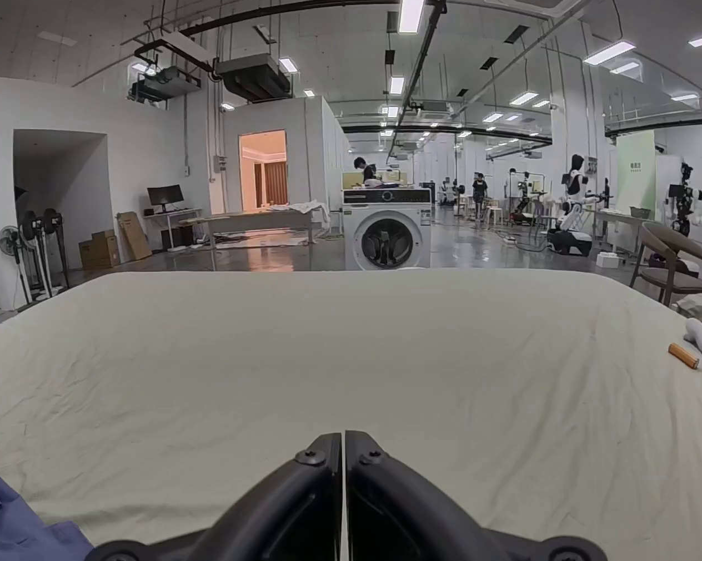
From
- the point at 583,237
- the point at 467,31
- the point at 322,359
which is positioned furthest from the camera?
the point at 467,31

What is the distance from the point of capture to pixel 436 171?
7401mm

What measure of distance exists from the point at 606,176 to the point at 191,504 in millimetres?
8095

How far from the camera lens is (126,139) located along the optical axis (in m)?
4.49

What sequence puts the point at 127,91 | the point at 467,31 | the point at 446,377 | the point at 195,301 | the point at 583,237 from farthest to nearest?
the point at 467,31
the point at 127,91
the point at 583,237
the point at 195,301
the point at 446,377

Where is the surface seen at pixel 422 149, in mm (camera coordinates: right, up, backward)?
(1781, 3276, -7335)

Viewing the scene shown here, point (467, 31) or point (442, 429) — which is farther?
point (467, 31)

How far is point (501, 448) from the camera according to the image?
271mm

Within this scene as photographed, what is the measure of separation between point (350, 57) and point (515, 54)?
4643mm

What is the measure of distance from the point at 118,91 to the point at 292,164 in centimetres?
418.5

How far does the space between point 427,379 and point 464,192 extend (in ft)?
25.15

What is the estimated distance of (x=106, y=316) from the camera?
65.6cm

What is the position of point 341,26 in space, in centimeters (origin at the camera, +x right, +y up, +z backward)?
(-21.8, 638.2, -627.3)

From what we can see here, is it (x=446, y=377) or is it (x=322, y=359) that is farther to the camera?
(x=322, y=359)

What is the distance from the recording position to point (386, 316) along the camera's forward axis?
633 millimetres

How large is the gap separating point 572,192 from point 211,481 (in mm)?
5313

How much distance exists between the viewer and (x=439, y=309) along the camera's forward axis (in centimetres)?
65.1

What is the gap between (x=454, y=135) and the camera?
281.12 inches

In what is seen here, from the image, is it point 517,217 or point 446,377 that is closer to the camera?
point 446,377

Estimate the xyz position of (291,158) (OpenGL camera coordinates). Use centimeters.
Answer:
(-131.7, 274.9, -668.9)

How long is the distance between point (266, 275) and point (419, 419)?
76.9cm

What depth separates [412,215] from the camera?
205.5cm

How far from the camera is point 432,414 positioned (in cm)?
33.7
